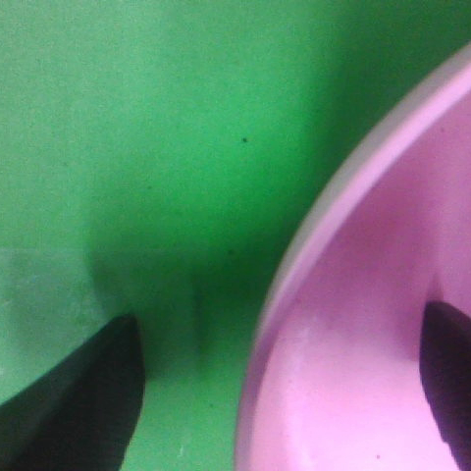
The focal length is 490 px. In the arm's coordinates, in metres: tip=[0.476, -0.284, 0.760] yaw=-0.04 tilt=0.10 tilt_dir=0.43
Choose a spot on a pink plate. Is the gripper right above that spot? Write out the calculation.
Pink plate: at (454, 206)
Going straight down, the gripper lands at: (272, 344)
Error right in the picture ≈ 0.039 m
Error up in the picture ≈ 0.036 m
Picture right, in the arm's axes = (cos(yaw), sin(yaw)) = (cos(-0.04), sin(-0.04)) = (0.999, -0.040)
Picture up, in the arm's axes = (-sin(yaw), cos(yaw)) = (0.040, 0.999)
Move = error right · picture right + error up · picture up = 0.039 · (0.999, -0.040) + 0.036 · (0.040, 0.999) = (0.040, 0.034) m
New position = tip + move = (0.476, -0.284) + (0.040, 0.034) = (0.516, -0.250) m
Distance to move = √(0.040² + 0.034²) = 0.052 m
Lined up (within 0.02 m)? 0.052 ≥ 0.02, so no
